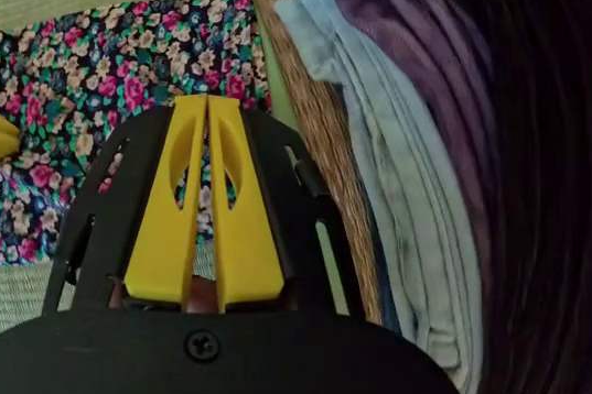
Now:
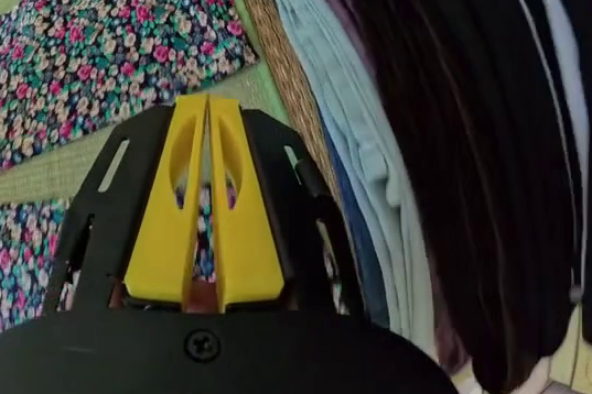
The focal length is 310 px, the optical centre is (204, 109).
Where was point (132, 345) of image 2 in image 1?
on the gripper
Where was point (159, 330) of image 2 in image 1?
on the gripper
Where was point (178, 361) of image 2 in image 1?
on the gripper
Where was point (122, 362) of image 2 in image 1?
on the gripper
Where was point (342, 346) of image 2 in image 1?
on the gripper
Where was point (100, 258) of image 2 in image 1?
on the gripper
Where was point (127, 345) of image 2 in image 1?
on the gripper
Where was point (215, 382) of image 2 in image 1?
on the gripper
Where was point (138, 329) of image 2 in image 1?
on the gripper
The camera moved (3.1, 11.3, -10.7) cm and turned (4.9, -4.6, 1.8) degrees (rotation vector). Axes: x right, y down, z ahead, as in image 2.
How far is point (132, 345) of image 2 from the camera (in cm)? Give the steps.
Match in image 1: it moves with the camera, so can't triangulate
Estimated depth ≈ 4.4 cm
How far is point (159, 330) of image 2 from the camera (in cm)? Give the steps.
Match in image 1: it moves with the camera, so can't triangulate
Estimated depth ≈ 4.6 cm
